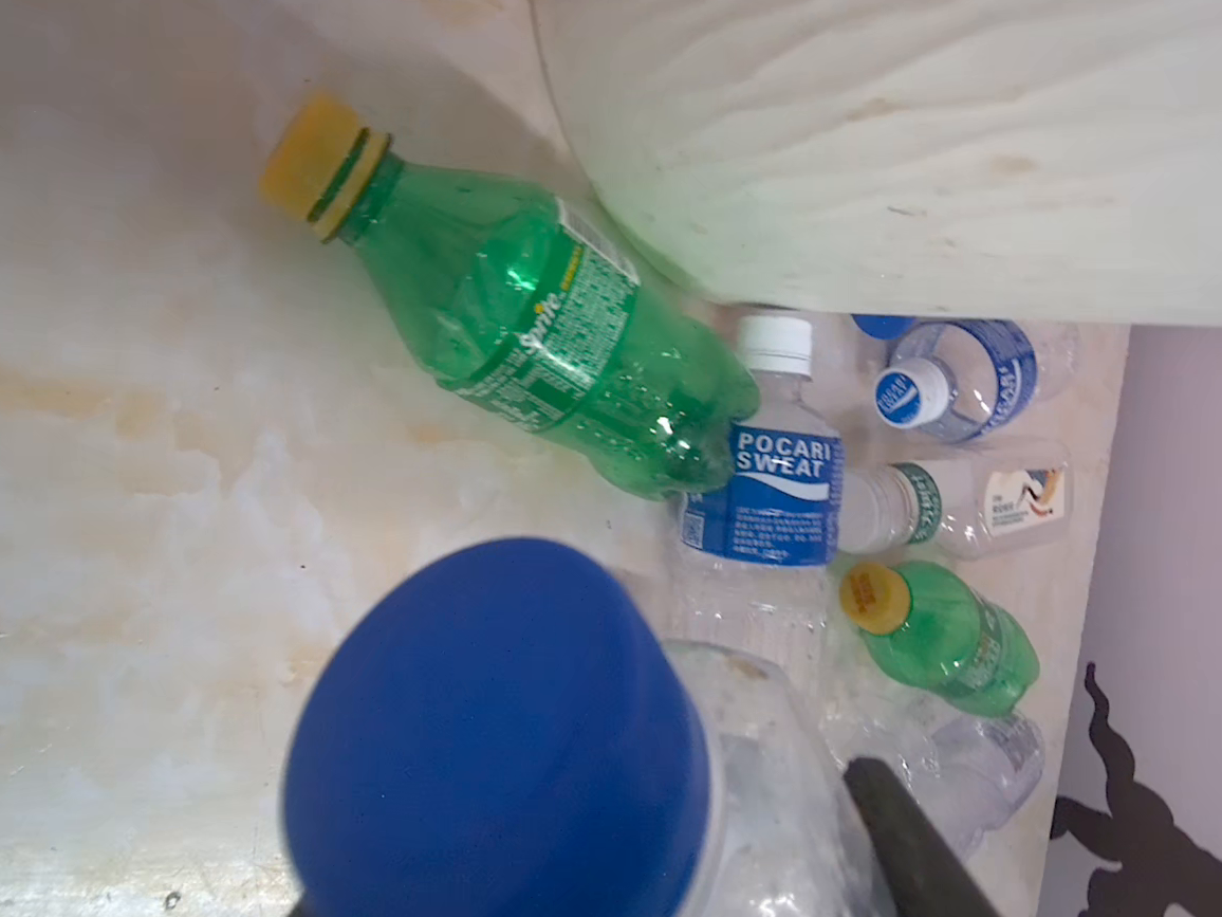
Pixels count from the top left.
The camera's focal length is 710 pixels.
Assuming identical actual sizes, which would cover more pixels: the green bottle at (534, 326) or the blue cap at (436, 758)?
the blue cap
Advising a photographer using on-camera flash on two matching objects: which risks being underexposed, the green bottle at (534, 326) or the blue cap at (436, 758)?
the green bottle
